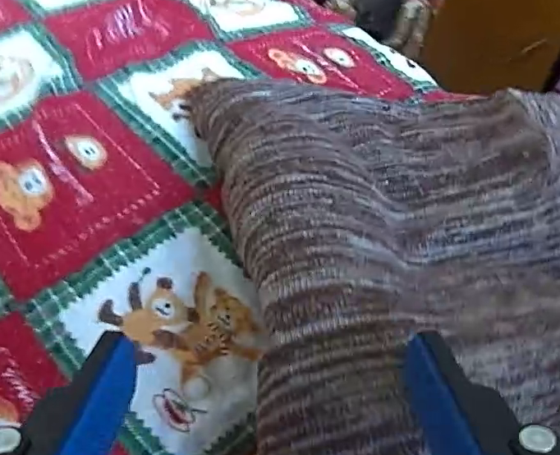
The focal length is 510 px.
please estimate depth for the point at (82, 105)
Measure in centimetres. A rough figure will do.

24 cm

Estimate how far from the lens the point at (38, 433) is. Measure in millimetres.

74 mm

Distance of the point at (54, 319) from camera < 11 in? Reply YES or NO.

YES

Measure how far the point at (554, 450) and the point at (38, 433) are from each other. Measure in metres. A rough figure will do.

0.09 m

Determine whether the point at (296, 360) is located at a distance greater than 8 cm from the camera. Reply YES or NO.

YES

